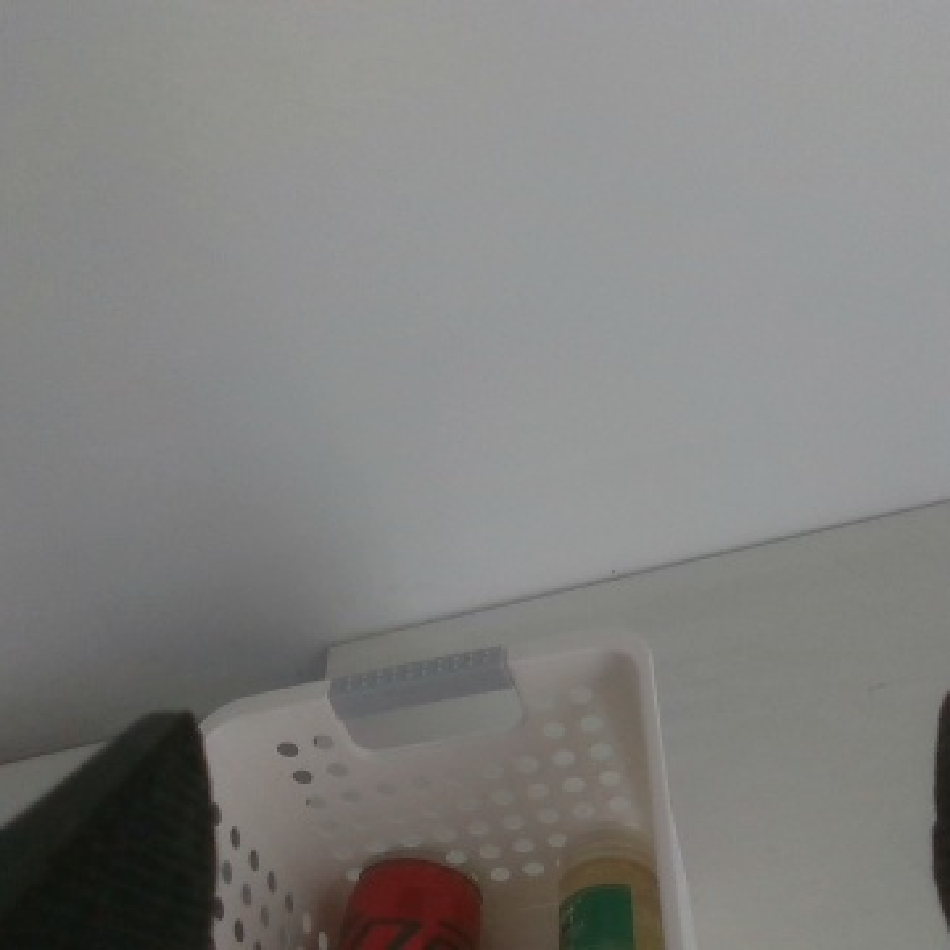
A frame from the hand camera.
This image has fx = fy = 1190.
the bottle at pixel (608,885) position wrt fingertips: right: 2.0 centimetres, down: 25.2 centimetres and forward: 27.6 centimetres
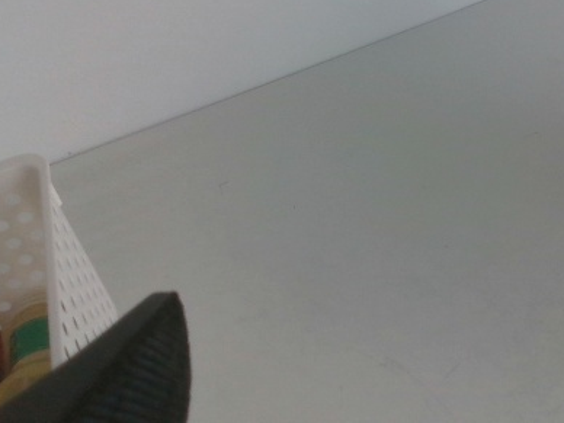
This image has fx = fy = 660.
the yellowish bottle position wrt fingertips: left: 22.3 centimetres, down: 18.4 centimetres and forward: 25.5 centimetres
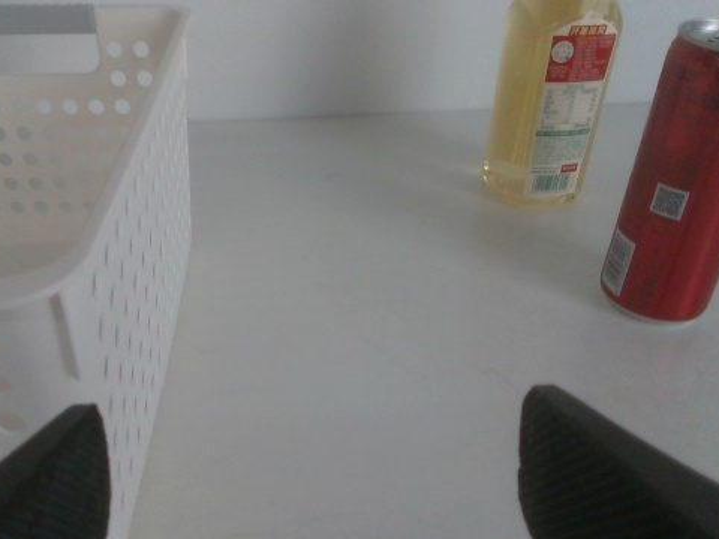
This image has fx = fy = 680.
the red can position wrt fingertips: right: 17.7 centimetres, up: 1.5 centimetres and forward: 19.8 centimetres
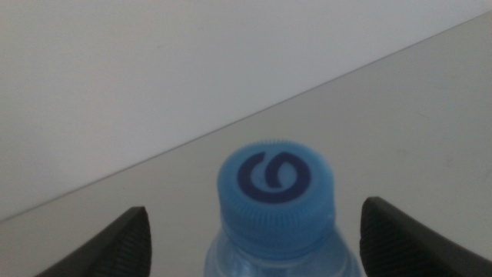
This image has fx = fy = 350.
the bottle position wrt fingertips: right: 2.1 centimetres, down: 9.7 centimetres and forward: 11.6 centimetres
